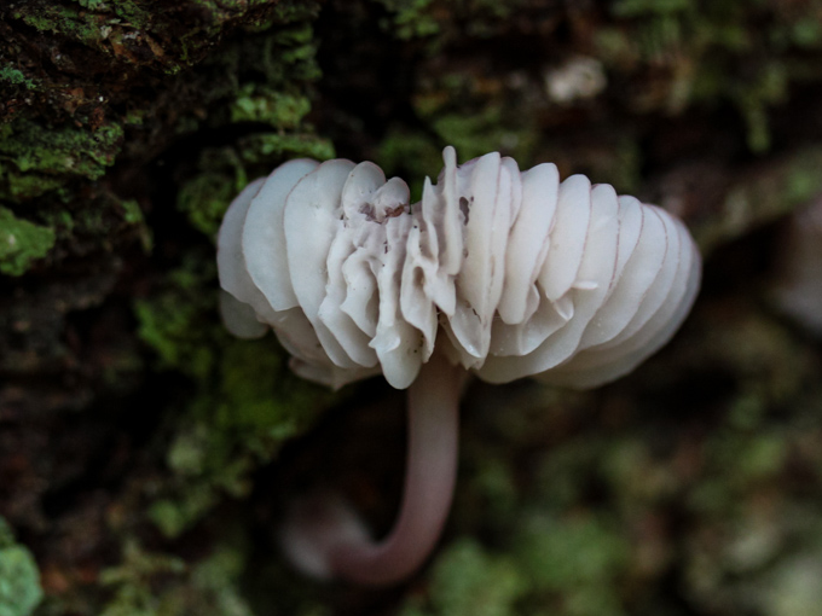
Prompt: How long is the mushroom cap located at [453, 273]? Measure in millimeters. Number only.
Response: 19

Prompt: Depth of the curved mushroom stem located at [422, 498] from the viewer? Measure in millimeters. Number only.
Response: 50

